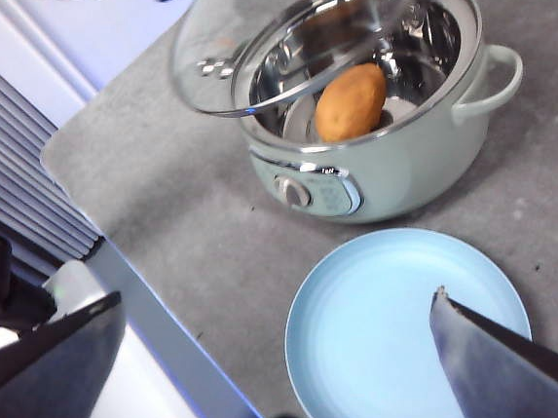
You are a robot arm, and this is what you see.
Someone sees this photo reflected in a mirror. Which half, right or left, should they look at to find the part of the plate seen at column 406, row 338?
Left
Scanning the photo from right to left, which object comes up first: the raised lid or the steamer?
The steamer
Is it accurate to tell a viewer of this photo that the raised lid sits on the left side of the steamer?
Yes
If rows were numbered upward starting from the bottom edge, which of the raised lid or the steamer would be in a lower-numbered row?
The steamer
